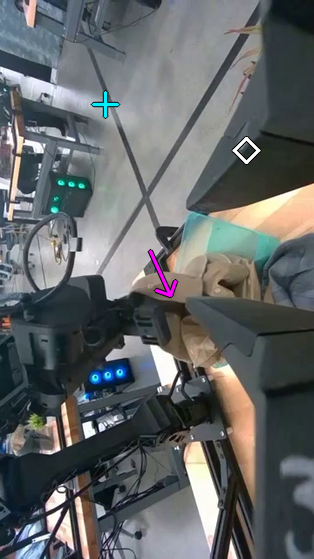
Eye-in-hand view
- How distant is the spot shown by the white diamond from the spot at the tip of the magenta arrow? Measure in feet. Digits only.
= 1.1
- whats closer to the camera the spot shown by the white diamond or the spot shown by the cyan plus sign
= spot shown by the white diamond
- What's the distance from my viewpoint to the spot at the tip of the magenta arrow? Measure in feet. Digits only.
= 1.3
